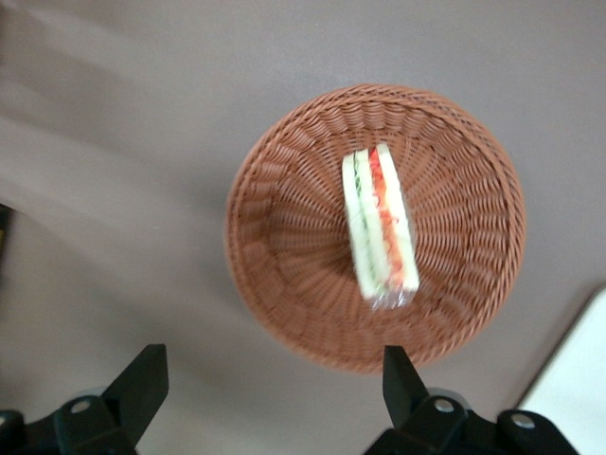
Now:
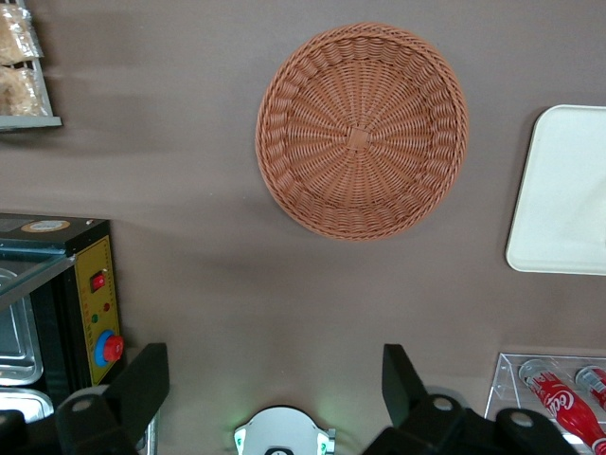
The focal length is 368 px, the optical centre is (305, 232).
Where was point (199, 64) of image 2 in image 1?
[199, 63]
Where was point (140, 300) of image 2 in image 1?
[18, 323]
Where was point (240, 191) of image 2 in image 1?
[194, 237]
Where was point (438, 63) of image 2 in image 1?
[508, 183]
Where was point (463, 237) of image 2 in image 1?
hidden
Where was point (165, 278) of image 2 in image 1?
[60, 307]
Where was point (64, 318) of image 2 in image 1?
out of view
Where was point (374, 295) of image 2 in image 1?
[317, 426]
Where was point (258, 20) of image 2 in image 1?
[294, 37]
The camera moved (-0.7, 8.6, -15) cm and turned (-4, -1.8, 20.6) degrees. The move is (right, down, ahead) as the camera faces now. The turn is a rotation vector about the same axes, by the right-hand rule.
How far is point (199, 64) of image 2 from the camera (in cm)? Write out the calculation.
In image 1: (199, 63)
Lens distortion: small
Without the rotation = (199, 63) rotated by (4, 1.8, -20.6) degrees = (150, 81)
Parallax in x = 150 - 199 = -49 px
Pixels from centre = 150 - 305 = -155 px
Depth = (focal length · move right - pixels from centre · move ahead) / parallax = (368 · (-0.7) - (-155) · (-15)) / (-49) = (-257.6 - 2325) / (-49) = -2582.6 / (-49) = 52.7 cm
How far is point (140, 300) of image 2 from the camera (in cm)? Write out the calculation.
In image 1: (18, 323)
Lens distortion: small
Without the rotation = (18, 323) rotated by (4, 1.8, -20.6) degrees = (85, 383)
Parallax in y = 383 - 300 = 83 px
Pixels from centre = 383 - 232 = 151 px
Depth = (focal length · move down - pixels from centre · move ahead) / parallax = (368 · 8.6 - 151 · (-15)) / 83 = (3164.8 - (-2265)) / 83 = 5429.8 / 83 = 65.4 cm
